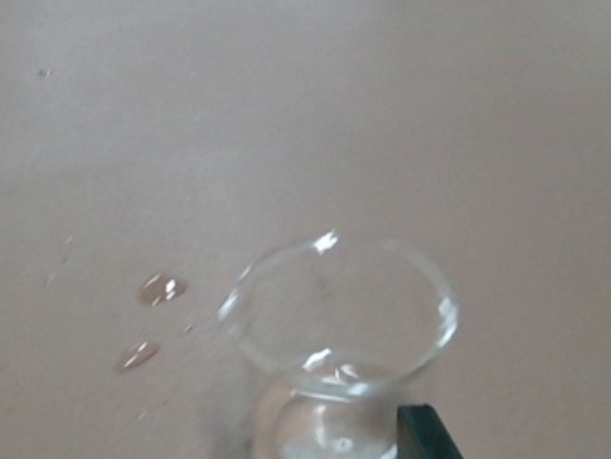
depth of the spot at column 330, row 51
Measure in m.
0.419 meters
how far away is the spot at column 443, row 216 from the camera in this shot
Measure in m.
0.287 meters
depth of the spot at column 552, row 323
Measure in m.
0.240 meters
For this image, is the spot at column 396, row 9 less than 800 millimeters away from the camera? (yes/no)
yes
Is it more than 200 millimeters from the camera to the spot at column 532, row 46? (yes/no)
yes
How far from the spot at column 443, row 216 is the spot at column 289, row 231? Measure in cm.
6.2 centimeters
